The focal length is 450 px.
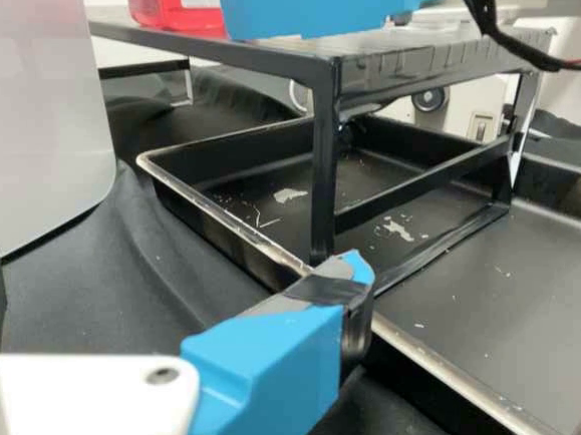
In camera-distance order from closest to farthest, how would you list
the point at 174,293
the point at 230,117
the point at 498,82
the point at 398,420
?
the point at 398,420 → the point at 174,293 → the point at 498,82 → the point at 230,117

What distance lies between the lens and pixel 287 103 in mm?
635

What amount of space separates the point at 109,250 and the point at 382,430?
0.738ft

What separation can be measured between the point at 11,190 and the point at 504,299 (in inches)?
13.10

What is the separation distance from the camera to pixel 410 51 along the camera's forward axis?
0.723 feet

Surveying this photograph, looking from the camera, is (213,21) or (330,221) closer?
(330,221)

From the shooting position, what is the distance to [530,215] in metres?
0.382

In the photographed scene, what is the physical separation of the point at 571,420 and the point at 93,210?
0.356m

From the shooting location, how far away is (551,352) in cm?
24.5

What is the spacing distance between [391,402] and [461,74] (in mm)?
183

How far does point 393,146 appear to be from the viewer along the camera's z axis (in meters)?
0.493

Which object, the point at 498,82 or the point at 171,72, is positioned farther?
the point at 171,72

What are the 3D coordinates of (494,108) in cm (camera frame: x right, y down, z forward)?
(22.7, -12.2, 50.2)

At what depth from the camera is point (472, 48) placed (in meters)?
0.257

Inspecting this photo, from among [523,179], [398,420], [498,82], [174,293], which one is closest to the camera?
[398,420]

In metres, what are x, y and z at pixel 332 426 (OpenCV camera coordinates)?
(0.019, 0.095, 0.206)

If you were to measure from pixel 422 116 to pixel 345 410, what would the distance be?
0.396 meters

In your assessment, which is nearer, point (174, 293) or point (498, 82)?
point (174, 293)

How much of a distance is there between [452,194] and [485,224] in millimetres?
61

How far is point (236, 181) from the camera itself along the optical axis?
44.8 centimetres

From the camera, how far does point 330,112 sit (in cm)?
19.9

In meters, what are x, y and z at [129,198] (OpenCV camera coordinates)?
(-0.125, -0.014, 0.352)

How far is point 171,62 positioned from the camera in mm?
715
